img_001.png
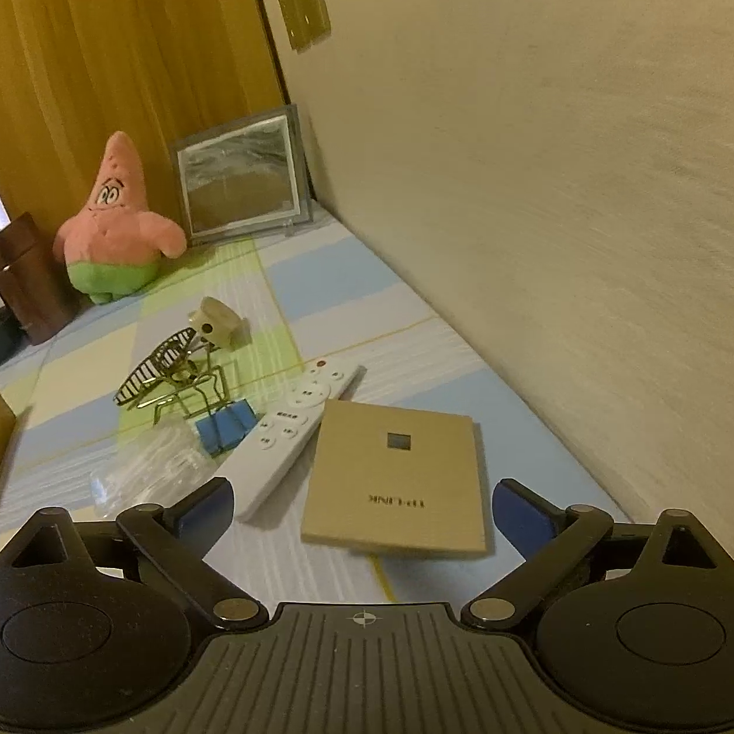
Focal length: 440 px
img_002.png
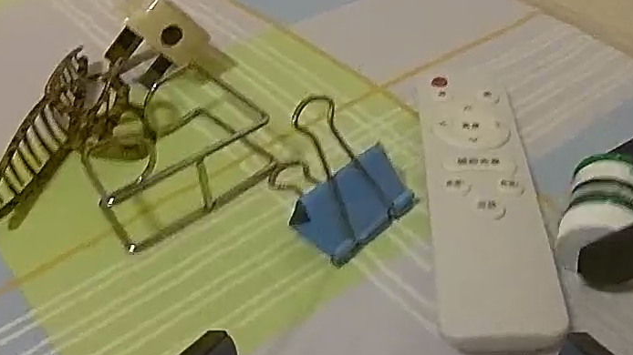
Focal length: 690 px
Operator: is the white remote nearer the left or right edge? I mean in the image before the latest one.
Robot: left
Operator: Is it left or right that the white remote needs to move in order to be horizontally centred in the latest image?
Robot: left
